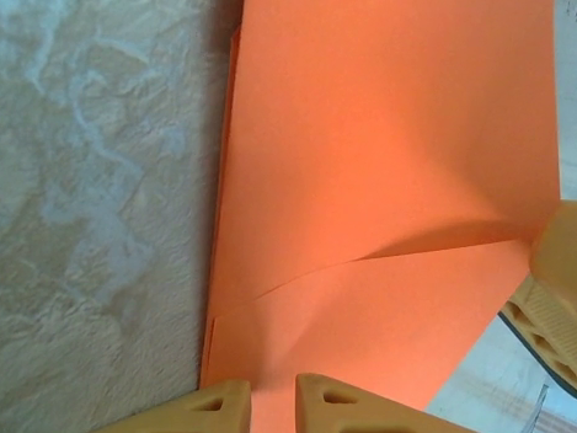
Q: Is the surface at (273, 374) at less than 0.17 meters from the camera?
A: yes
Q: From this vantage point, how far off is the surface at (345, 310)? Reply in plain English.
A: I'd say 0.107 meters.
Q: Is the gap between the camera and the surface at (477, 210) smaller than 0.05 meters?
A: no
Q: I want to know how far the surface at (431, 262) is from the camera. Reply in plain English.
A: Approximately 0.122 meters.
